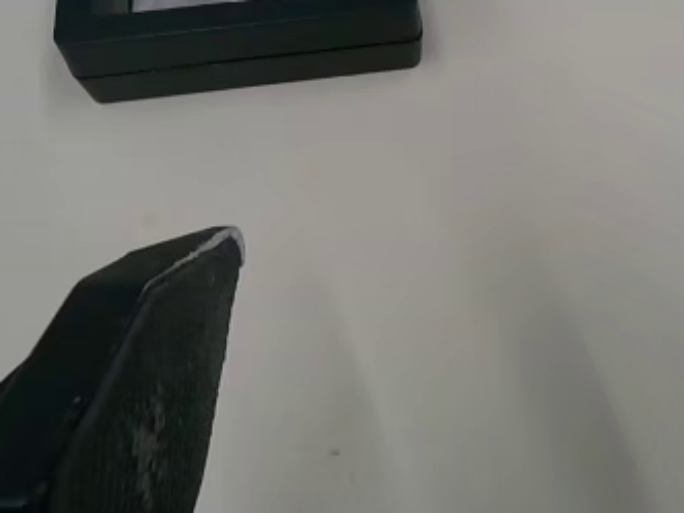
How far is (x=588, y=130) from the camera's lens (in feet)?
0.521

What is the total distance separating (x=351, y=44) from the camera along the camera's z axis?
6.27 inches

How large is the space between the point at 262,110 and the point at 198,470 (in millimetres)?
93

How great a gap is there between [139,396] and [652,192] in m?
0.113

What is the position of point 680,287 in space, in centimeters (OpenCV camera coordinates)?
(6.2, 0.6, 14.4)

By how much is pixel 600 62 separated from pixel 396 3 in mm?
47

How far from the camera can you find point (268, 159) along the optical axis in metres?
0.164

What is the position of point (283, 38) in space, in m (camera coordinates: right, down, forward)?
(-0.011, -0.042, 0.156)

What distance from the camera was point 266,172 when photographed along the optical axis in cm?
16.3

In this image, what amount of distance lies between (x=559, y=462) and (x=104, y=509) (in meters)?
0.089

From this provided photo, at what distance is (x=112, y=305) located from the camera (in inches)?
2.97

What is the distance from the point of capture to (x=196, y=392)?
8.9cm

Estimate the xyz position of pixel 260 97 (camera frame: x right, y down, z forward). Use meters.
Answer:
(-0.017, -0.033, 0.169)

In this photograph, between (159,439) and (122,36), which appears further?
(122,36)

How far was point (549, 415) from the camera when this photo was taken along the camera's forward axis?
13.9 centimetres

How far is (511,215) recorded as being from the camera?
0.154 metres

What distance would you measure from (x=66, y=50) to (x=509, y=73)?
88 mm

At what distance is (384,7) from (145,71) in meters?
0.049

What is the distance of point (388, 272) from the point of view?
15.2 cm

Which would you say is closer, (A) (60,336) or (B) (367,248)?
(A) (60,336)
